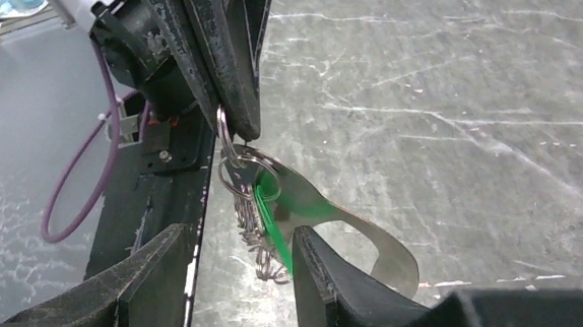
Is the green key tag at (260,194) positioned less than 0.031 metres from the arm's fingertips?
Yes.
